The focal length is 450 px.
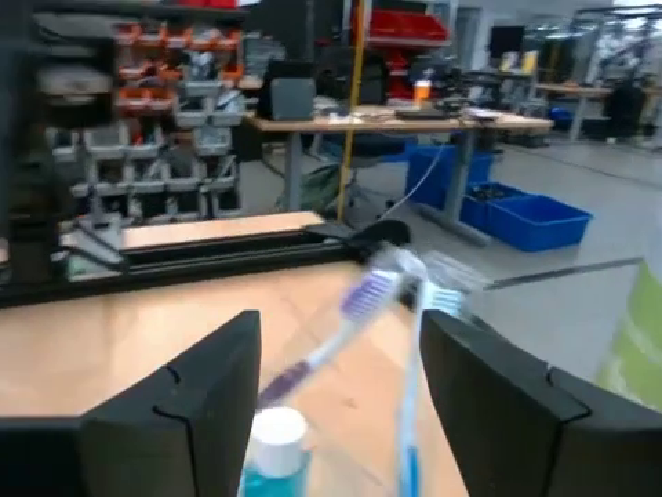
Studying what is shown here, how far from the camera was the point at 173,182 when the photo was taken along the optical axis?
1.95 m

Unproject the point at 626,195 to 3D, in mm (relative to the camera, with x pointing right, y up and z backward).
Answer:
(2610, 471, -4138)

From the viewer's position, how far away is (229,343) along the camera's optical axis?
0.08m

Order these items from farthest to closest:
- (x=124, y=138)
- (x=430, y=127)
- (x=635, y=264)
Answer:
1. (x=635, y=264)
2. (x=430, y=127)
3. (x=124, y=138)

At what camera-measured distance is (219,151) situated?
6.544 feet

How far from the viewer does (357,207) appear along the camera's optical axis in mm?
3250

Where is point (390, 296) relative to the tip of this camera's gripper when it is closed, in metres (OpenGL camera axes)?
(0.025, -0.003, -0.095)

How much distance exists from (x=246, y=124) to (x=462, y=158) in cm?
146.8

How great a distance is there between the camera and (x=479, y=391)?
8.0 cm

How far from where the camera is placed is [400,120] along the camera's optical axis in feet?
7.53

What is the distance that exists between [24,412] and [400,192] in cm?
340.5

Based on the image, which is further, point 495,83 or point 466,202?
point 495,83

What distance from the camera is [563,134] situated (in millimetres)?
5499

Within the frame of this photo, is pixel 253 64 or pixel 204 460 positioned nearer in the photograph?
pixel 204 460

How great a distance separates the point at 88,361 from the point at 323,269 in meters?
0.28

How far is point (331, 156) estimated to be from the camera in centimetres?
318.1

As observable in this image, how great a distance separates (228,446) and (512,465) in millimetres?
46

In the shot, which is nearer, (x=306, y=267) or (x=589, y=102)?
(x=306, y=267)

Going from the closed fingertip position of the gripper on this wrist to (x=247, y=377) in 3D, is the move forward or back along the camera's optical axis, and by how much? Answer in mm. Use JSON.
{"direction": "back", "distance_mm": 22}

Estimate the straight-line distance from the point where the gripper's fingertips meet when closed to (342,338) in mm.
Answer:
108

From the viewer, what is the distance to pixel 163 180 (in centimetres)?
192.9

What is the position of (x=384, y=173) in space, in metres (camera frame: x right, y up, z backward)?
(0.444, 0.641, -3.855)

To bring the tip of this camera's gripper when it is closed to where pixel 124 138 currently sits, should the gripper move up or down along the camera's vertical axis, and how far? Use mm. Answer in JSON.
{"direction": "up", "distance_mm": 484}

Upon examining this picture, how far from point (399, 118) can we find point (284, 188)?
28.90 inches

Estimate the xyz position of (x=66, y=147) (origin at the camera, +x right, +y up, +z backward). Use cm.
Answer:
(-107.4, 41.3, -172.9)

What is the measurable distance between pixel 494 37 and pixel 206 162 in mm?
4053

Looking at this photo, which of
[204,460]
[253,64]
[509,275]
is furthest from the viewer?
[509,275]
